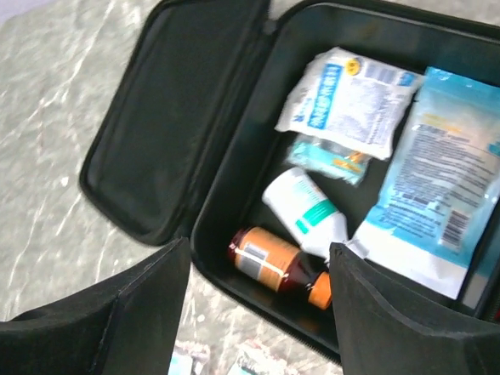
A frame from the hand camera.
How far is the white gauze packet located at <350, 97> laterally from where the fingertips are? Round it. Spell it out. right by three inches
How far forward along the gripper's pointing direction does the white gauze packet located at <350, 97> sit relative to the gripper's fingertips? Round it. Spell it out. eight inches
